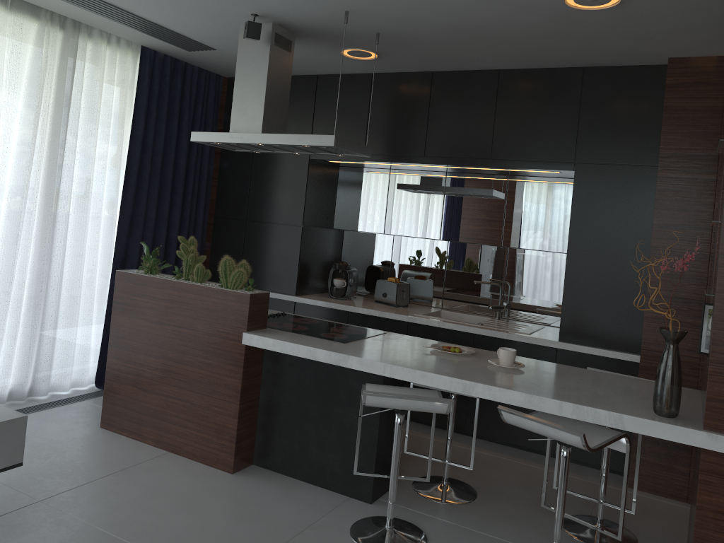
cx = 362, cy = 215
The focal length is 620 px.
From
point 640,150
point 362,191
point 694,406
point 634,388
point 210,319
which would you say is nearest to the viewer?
point 694,406

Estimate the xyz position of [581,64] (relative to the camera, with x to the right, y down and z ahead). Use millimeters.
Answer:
(1416, -974, 4028)

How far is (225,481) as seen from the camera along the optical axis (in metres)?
3.22

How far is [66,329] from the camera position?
14.4 ft

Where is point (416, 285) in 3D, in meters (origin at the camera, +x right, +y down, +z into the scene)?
(0.46, 0.58, 5.25)

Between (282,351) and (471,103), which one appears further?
(471,103)

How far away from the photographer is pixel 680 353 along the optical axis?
141 inches

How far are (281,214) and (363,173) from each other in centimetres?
79

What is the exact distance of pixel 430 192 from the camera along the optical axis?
503 centimetres

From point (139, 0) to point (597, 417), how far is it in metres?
3.22

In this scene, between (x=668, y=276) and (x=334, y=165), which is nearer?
(x=668, y=276)

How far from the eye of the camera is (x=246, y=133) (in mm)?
3689

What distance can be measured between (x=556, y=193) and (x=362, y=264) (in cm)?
180

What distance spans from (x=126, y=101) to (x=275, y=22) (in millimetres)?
1506

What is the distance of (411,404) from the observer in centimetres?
260

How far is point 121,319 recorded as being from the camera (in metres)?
3.77

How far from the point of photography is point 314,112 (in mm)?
5031

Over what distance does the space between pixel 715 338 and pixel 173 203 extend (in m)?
4.02

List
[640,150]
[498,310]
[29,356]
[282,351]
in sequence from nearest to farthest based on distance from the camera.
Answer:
[282,351], [640,150], [29,356], [498,310]

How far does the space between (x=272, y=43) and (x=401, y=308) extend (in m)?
2.25

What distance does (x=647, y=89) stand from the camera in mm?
3874

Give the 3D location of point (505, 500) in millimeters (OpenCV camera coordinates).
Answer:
(762, 1518, 3325)

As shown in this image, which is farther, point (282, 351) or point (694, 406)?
point (282, 351)
